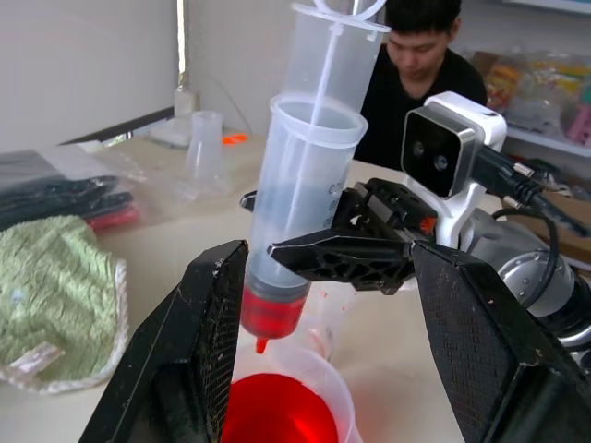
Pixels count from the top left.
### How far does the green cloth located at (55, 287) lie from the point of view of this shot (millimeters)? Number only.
336

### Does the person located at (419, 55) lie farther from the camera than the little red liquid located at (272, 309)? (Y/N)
Y.

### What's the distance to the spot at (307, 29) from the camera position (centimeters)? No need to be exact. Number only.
14

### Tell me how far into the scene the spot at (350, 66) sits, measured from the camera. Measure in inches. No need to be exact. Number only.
5

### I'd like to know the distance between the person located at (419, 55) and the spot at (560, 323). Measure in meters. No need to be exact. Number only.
0.78

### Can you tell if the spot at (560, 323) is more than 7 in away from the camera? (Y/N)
Y.

